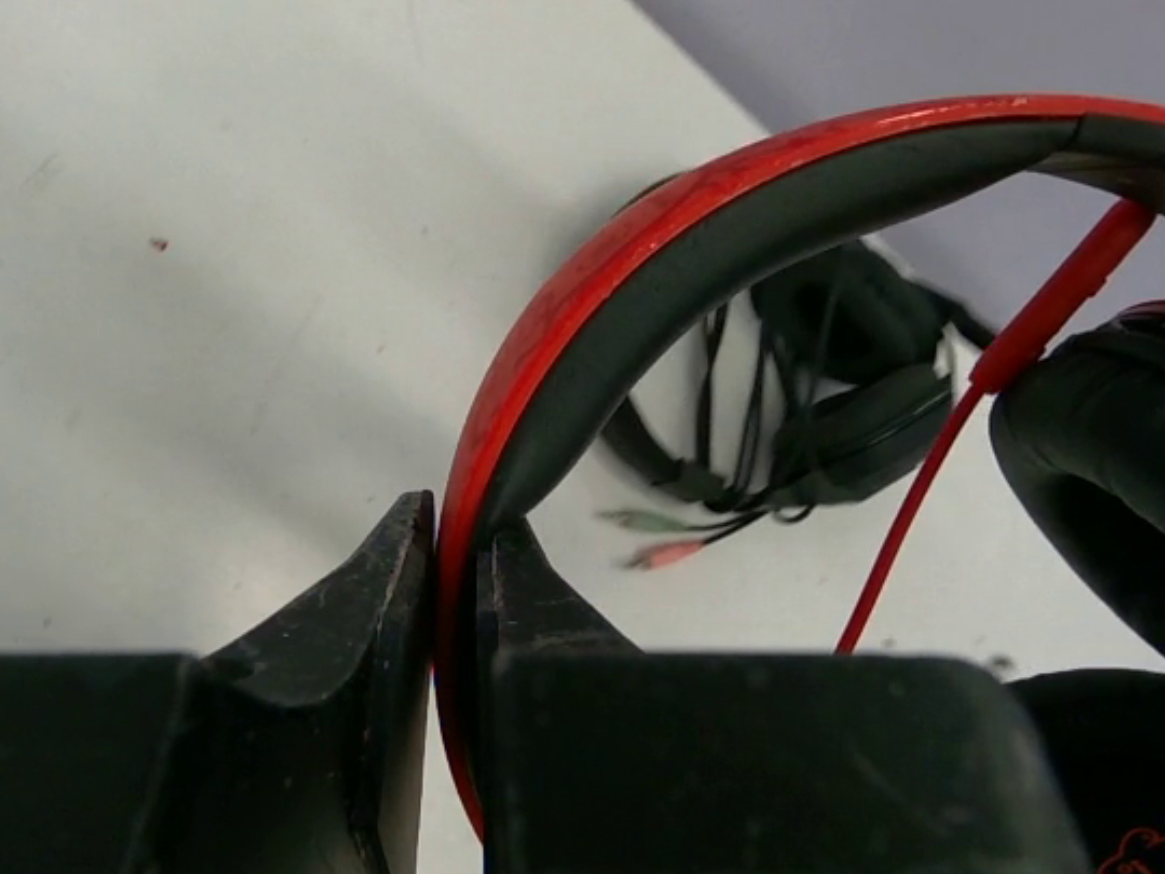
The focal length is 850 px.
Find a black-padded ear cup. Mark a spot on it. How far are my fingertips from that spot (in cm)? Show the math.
Where the fingertips would meet: at (462, 517), depth ≈ 14.9 cm
Black-padded ear cup: at (885, 322), depth ≈ 39.5 cm
Ahead = object depth - fingertip depth = 39.5 - 14.9 = 24.6 cm
Right of the fingertips ≈ 18.9 cm
Down from the fingertips ≈ -6.3 cm
Total distance = √(ahead² + right² + down²) = √(24.6² + 18.9² + (-6.3)²) = 31.7 cm
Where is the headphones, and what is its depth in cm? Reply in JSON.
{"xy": [1097, 430], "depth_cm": 13.3}
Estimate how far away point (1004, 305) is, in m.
0.519
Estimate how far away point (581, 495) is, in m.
0.384
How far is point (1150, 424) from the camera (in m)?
0.125
